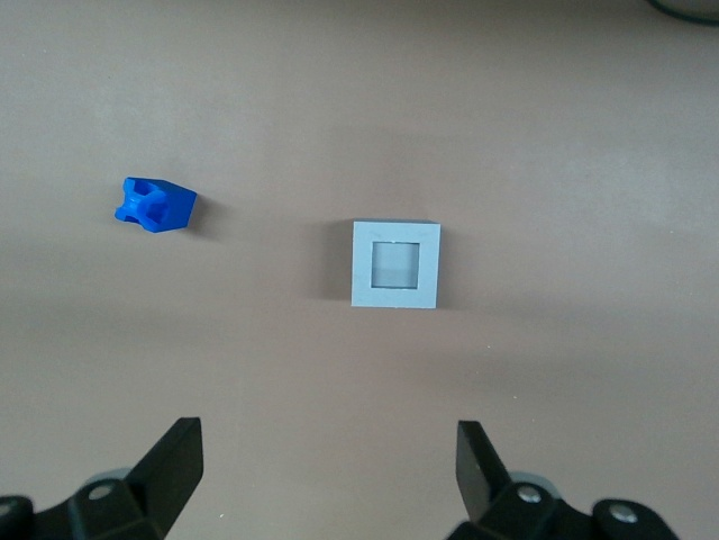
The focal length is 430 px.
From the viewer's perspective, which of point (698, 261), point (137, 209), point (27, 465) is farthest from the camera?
point (27, 465)

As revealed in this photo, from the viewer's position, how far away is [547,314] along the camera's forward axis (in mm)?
547

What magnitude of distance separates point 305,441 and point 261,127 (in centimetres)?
40.3

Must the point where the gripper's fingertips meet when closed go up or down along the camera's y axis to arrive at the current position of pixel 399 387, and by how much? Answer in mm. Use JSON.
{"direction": "down", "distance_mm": 98}

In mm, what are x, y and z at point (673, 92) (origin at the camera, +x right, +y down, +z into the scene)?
(363, -209, 504)

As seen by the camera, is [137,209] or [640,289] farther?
[640,289]

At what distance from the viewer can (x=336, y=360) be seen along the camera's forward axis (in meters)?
0.556

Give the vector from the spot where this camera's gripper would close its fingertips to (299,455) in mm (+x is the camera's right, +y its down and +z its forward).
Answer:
(-78, 193, 422)

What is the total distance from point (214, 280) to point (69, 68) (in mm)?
294

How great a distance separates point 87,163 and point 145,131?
0.082m

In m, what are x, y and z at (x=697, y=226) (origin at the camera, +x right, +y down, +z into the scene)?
(0.410, -0.054, 0.529)

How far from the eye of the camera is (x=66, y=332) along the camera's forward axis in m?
0.547

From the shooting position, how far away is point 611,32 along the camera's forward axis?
494mm

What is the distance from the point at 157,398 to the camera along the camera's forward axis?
563 millimetres

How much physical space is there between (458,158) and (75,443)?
62.0cm

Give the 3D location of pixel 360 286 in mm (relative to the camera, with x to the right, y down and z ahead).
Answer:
(-5, 17, 460)

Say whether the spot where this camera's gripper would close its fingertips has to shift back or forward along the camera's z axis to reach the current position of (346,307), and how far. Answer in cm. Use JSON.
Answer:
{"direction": "forward", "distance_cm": 39.0}

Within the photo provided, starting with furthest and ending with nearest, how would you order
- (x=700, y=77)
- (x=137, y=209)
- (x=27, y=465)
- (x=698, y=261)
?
1. (x=27, y=465)
2. (x=698, y=261)
3. (x=700, y=77)
4. (x=137, y=209)

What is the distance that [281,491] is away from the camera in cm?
58.6

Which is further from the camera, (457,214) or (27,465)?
(27,465)

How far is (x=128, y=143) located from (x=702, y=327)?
2.459ft

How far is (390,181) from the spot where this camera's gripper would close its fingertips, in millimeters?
400

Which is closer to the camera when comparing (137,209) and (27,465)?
(137,209)

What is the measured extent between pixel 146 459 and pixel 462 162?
477 millimetres

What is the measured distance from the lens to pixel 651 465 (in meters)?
0.580

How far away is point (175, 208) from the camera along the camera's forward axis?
1.562 feet

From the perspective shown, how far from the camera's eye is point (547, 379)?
22.08 inches
